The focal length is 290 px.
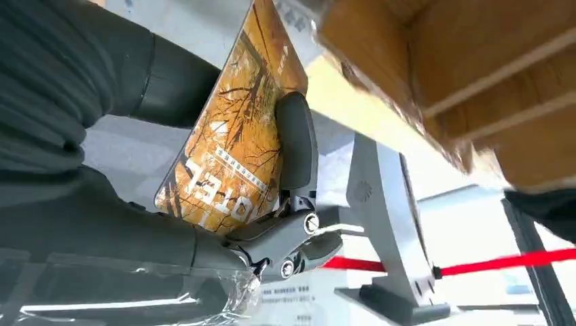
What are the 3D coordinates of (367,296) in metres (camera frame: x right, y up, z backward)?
(0.312, -0.517, -1.151)

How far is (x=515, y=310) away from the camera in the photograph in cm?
281.9

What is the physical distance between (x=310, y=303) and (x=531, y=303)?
213.6 centimetres

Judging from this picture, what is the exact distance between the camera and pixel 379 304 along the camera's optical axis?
110.0cm

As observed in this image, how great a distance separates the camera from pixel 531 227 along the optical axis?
9.129 feet

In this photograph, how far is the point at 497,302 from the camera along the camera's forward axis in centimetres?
295.6

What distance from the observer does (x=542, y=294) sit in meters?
2.600

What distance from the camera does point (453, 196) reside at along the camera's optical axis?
3364 millimetres

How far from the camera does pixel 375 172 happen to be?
1.296 metres

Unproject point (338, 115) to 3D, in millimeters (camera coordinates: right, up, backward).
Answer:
(54, 54, -318)

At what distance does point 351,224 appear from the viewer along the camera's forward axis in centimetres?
334.7

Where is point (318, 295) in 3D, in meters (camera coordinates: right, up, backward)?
(0.336, -1.448, -3.244)

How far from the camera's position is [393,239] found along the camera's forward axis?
116.3cm
